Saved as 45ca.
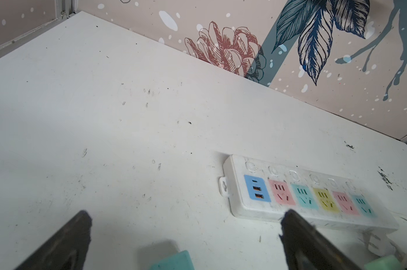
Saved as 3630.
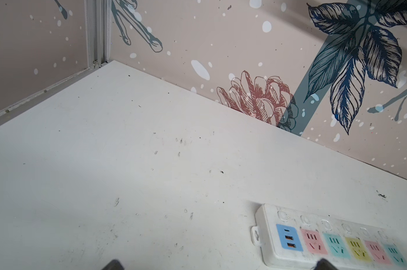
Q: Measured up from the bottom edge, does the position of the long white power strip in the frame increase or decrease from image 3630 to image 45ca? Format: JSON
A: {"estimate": "increase"}
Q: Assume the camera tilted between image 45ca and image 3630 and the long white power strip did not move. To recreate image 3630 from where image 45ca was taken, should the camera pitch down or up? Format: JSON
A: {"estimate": "up"}
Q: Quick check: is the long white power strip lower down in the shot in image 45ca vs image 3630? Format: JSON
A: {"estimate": "no"}
